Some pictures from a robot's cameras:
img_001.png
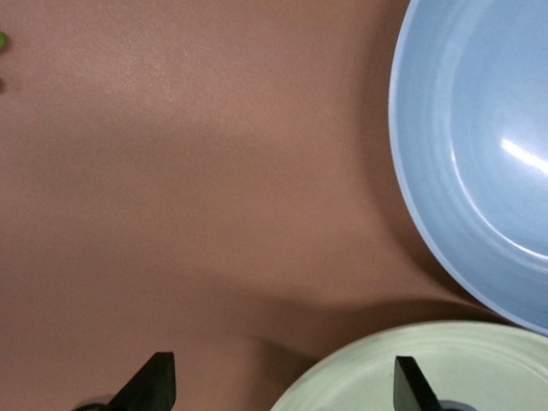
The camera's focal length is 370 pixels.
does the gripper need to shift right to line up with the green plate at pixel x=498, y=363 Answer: yes
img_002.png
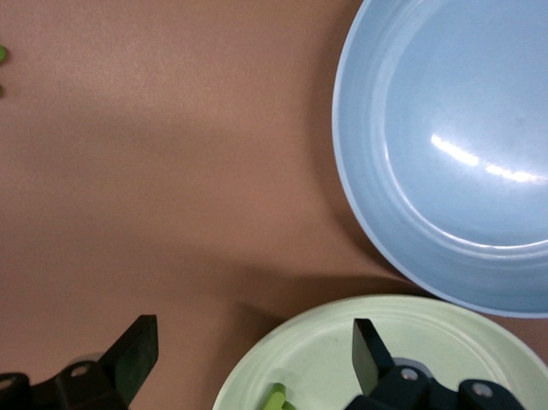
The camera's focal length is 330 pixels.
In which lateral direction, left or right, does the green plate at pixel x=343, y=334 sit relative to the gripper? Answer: Going by the photo, right.
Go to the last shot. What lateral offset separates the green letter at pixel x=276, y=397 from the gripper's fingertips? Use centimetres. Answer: Something like 1.0cm to the right.
